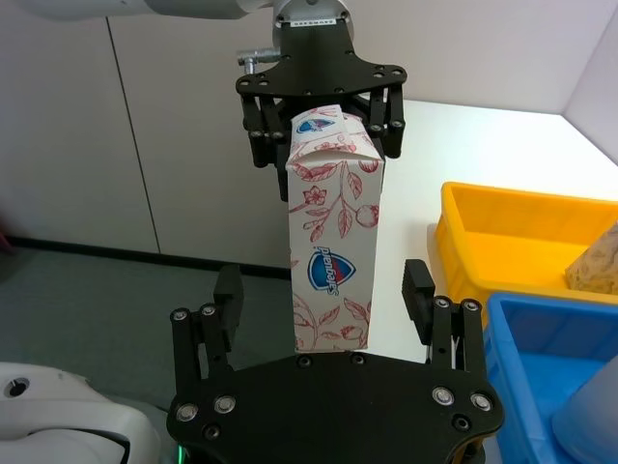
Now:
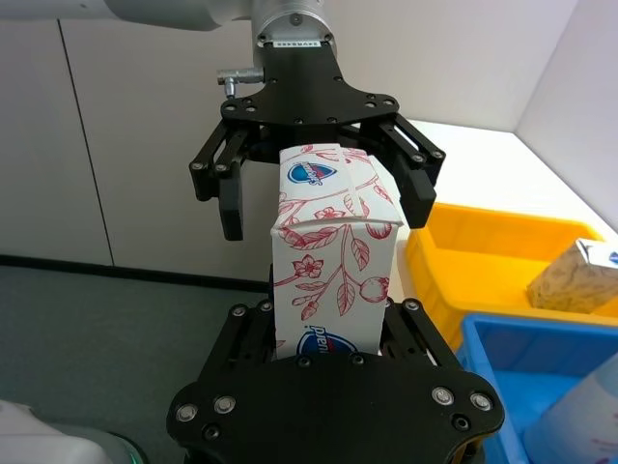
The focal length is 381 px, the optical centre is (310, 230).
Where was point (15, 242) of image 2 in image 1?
[74, 230]
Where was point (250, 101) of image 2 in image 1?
[263, 77]
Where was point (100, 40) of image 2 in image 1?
[145, 37]
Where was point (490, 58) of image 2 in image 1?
[535, 36]
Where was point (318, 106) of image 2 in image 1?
[328, 78]
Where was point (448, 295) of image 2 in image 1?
[474, 274]
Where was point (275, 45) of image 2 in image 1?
[292, 25]
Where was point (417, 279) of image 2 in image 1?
[446, 262]
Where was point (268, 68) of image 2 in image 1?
[284, 46]
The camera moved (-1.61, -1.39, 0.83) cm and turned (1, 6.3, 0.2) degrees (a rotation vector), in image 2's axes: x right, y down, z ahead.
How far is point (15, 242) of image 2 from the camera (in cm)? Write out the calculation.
Same point in image 1: (74, 230)
Lens distortion: small
Without the rotation = (74, 230) rotated by (-1, -6.3, -0.2) degrees = (11, 238)
Disparity in x = 11 - 15 = -4 px, too small to triangulate
Depth ≈ 119.9 cm
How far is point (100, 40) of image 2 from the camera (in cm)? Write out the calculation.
Same point in image 1: (145, 37)
Lens distortion: small
Without the rotation = (145, 37) rotated by (-1, -6.3, -0.2) degrees = (94, 35)
Disparity in x = 94 - 100 = -6 px, too small to triangulate
Depth ≈ 82.2 cm
